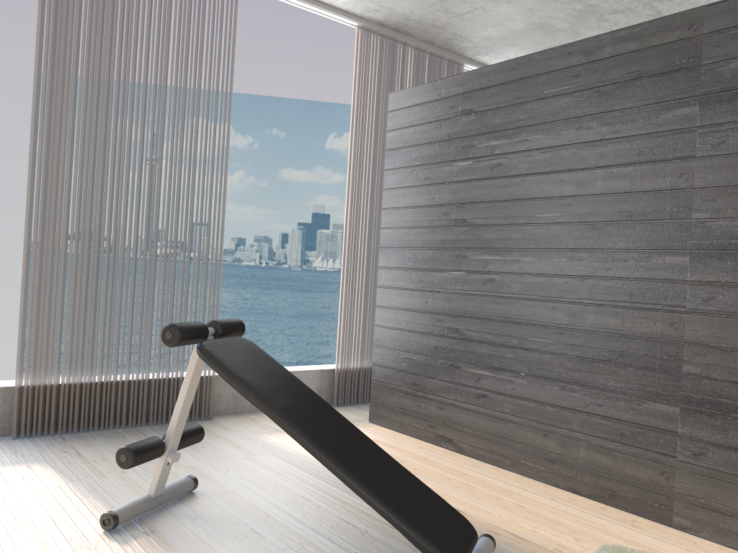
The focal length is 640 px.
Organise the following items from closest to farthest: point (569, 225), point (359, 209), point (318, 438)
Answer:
point (318, 438) → point (569, 225) → point (359, 209)

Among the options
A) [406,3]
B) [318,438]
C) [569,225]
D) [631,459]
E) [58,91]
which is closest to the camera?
[318,438]

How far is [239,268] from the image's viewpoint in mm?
32679

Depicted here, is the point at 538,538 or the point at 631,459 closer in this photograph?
the point at 538,538

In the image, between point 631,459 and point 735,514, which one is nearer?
point 735,514

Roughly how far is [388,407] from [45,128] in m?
2.50

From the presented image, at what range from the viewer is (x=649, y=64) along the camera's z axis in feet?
9.12

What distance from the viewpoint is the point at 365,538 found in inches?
91.3

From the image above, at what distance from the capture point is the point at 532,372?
10.4ft

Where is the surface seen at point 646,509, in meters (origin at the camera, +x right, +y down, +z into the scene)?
(1.17, 0.98, 2.70)

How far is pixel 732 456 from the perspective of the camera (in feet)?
8.03

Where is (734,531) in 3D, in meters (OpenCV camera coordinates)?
(1.39, 0.97, 2.43)

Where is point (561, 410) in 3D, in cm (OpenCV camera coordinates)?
(92, 64, 304)

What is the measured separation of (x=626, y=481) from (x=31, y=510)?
2.41m

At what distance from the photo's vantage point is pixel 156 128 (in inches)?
145

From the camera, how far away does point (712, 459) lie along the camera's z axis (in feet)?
8.22

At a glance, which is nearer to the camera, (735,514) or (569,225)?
(735,514)

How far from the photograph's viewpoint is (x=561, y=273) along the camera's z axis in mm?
3076

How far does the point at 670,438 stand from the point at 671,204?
968 mm

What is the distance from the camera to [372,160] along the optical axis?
4690 mm

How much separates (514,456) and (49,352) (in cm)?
248

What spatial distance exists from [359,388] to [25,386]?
7.25 feet

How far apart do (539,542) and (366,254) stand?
8.78 ft
